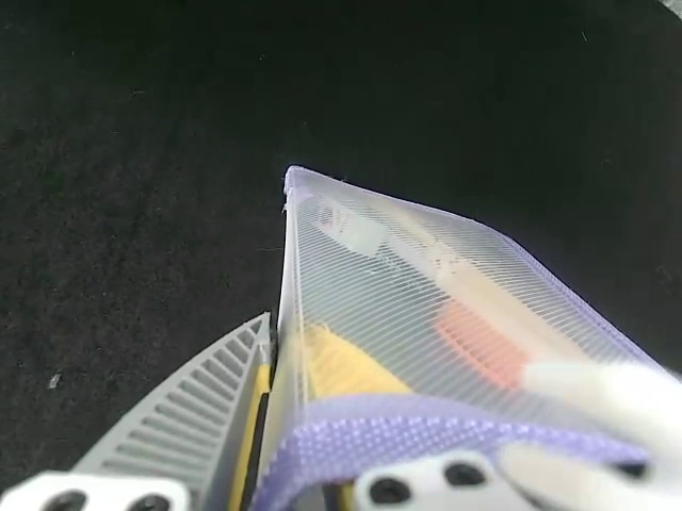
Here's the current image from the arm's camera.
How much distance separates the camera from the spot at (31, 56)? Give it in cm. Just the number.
27.1
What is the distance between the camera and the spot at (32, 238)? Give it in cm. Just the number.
26.6
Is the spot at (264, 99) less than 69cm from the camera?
Yes.
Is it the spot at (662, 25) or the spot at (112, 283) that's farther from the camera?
spot at (662, 25)
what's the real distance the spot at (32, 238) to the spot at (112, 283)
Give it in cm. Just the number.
4.9
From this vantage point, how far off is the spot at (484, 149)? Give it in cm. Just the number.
29.6
